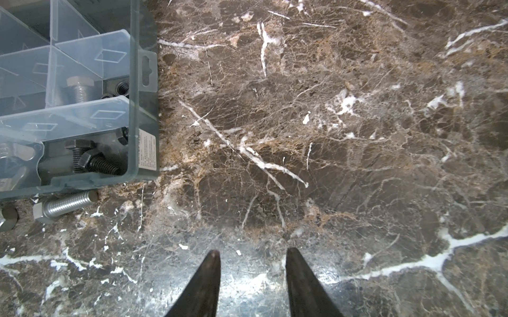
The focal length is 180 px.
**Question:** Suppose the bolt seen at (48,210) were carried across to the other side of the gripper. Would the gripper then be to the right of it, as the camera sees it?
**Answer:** no

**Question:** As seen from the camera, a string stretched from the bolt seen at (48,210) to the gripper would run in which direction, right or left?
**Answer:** right

